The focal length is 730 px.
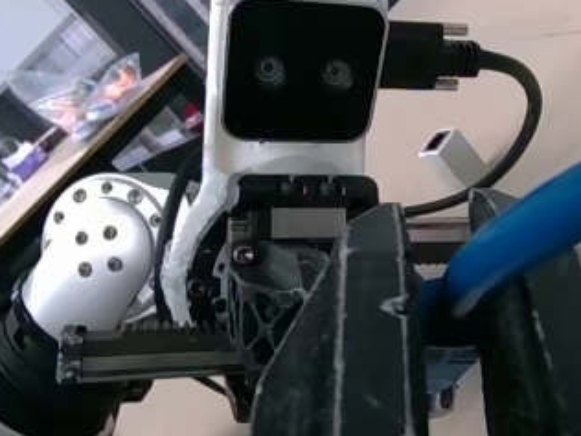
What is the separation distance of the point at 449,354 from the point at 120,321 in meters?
0.229

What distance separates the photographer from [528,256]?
6.3cm

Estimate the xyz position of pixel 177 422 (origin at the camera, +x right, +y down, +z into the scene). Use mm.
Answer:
(-57, 103, 391)

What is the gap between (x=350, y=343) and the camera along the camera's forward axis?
6.6cm

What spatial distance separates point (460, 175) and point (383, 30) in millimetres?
186

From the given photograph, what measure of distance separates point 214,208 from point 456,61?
8.0cm

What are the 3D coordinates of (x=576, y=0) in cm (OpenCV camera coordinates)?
(17.8, -13.5, 42.6)

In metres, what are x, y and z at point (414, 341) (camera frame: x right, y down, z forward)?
(0.011, 0.011, 0.067)

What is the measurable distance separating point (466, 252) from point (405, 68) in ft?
0.439

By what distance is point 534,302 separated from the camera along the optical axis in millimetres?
67

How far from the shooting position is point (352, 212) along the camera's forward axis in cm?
19.1

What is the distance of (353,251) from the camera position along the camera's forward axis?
0.079m

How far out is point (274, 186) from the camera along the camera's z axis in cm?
19.1

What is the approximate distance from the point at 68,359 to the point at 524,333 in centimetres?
15.8

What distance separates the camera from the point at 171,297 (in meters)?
0.243

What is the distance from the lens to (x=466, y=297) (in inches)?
2.84

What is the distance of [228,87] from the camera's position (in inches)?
7.30

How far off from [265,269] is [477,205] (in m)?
0.098
